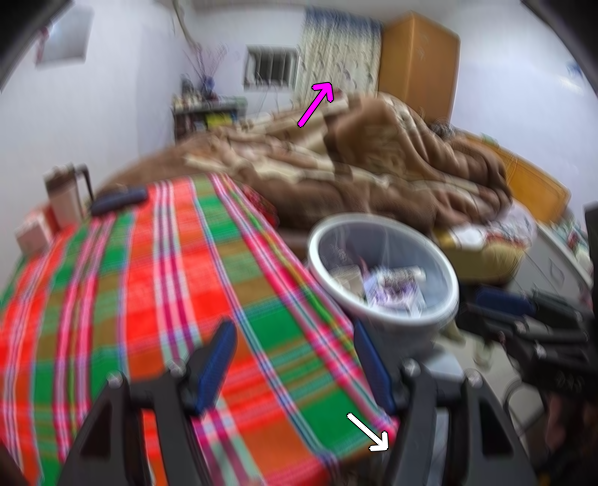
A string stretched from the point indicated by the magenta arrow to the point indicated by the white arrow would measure 2800mm.
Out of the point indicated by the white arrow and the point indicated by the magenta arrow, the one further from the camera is the point indicated by the magenta arrow.
